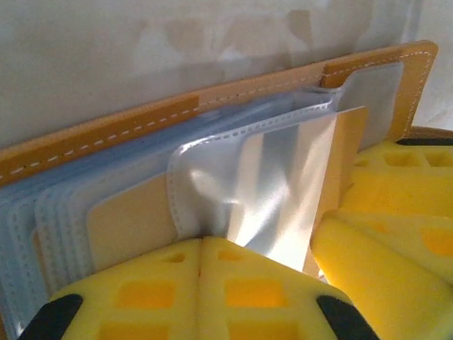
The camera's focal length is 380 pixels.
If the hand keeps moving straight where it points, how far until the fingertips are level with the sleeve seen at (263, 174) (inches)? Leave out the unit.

0.3

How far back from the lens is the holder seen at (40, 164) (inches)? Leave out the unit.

2.6

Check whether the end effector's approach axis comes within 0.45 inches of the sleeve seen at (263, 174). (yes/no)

No.

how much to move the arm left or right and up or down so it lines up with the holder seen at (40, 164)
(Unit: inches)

left by 1.1, up by 1.4

